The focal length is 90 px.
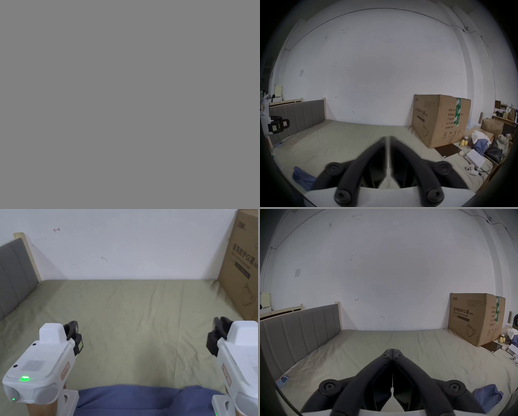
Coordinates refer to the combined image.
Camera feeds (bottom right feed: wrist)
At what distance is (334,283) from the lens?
106.9 centimetres

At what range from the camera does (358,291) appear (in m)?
1.085

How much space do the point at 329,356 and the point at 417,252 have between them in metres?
1.448

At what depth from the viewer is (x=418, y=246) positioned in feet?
3.108

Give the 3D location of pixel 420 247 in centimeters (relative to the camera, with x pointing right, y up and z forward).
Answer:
(41.3, 86.6, 94.8)

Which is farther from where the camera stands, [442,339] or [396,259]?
[396,259]

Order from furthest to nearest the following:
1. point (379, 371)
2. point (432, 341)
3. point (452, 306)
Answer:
1. point (452, 306)
2. point (432, 341)
3. point (379, 371)

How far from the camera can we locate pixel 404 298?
108.3 cm

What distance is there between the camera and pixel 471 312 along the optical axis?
661 millimetres

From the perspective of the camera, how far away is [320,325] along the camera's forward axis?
2.337 feet

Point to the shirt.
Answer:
(488,397)

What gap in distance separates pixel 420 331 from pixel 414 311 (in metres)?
0.258

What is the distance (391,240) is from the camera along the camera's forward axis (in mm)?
946

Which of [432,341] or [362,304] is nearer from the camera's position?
[432,341]

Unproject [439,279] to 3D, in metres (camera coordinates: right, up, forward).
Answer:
(0.661, 0.439, 1.019)

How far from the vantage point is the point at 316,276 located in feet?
3.440

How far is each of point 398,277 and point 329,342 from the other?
1.061 metres

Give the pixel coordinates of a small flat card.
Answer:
(282, 381)

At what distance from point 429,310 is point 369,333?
808mm
